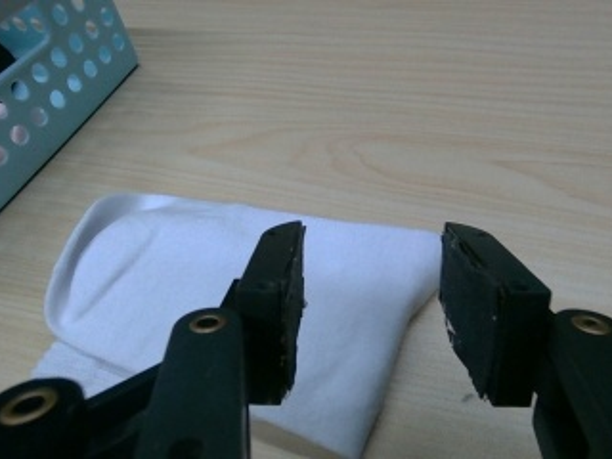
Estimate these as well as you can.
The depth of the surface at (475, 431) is 13 centimetres.
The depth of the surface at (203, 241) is 18 centimetres.
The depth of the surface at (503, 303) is 7 centimetres.
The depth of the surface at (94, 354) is 16 centimetres.
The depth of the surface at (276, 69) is 27 centimetres.
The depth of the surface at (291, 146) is 22 centimetres.
